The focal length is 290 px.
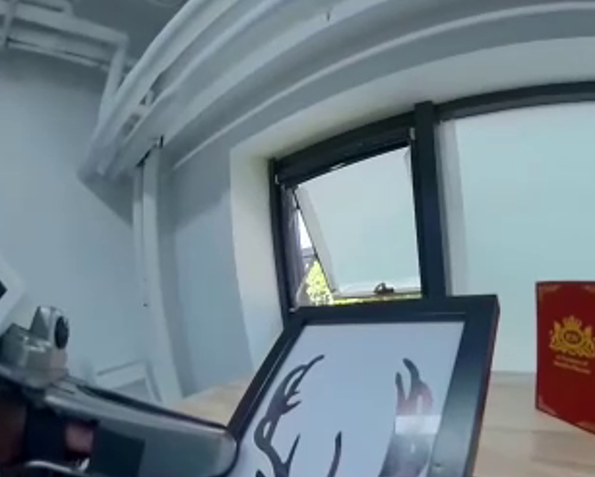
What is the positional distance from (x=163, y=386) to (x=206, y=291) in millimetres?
679

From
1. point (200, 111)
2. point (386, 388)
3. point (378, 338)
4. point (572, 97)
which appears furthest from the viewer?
point (200, 111)

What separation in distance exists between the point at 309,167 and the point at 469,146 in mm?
816

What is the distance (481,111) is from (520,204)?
1.441 ft

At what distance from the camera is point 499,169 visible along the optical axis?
1.031 meters

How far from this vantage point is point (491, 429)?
35.6cm

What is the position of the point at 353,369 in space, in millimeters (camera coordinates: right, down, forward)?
(25, 66, 139)

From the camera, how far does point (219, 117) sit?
1752mm

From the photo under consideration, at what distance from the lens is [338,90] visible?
3.948ft

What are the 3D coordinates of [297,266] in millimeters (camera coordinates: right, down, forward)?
(-3, 157, 1758)

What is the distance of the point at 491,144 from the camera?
106.4 centimetres

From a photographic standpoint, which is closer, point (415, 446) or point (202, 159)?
point (415, 446)

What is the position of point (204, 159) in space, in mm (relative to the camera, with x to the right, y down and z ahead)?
(-542, -454, 1870)

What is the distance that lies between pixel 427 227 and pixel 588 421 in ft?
3.115

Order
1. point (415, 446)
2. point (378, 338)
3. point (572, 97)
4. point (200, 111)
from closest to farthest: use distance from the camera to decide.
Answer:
point (415, 446), point (378, 338), point (572, 97), point (200, 111)

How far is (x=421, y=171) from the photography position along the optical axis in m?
1.173

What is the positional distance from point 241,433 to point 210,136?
1876mm

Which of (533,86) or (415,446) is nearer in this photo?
(415,446)

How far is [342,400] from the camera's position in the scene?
131 millimetres

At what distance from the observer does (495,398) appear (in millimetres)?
464

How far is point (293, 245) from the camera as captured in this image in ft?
5.790

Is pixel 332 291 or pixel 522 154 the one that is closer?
pixel 522 154

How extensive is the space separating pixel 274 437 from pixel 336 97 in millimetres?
1271
